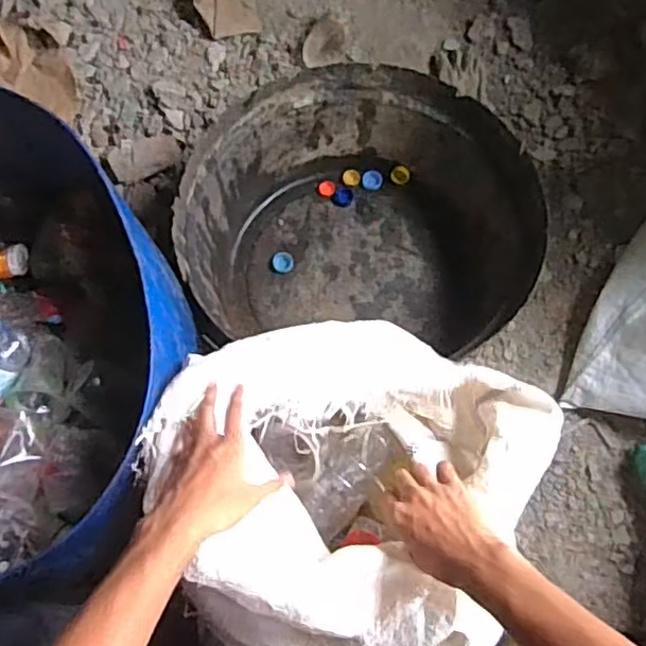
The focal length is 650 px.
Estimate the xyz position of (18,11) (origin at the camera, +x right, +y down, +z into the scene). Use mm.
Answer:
(-576, -587, 1246)

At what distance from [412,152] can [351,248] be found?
0.18 metres

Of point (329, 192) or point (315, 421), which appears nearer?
point (315, 421)

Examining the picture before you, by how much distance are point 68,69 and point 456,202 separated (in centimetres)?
75.6

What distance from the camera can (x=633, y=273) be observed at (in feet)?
3.39

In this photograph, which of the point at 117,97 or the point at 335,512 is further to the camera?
the point at 117,97

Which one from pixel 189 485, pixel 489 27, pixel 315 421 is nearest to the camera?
pixel 189 485

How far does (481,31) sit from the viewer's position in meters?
1.24

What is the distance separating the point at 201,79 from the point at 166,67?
0.07 meters

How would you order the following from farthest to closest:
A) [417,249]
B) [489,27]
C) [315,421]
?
1. [489,27]
2. [417,249]
3. [315,421]

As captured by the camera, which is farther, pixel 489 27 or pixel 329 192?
pixel 489 27

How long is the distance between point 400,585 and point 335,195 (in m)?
0.71

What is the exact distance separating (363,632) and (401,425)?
0.699 ft

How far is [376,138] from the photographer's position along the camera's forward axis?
1080 millimetres

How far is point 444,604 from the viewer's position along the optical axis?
1.846ft

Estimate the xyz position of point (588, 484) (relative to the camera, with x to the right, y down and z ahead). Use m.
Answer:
(0.399, 0.244, 0.977)

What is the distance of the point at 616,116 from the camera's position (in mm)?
1158

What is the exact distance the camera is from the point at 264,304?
1.05 meters

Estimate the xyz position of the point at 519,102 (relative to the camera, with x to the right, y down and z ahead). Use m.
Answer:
(0.347, -0.389, 1.184)

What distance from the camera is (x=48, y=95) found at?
119.2 centimetres

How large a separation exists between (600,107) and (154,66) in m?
0.80

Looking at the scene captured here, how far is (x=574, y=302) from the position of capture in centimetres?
107.5

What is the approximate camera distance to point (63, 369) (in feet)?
2.47
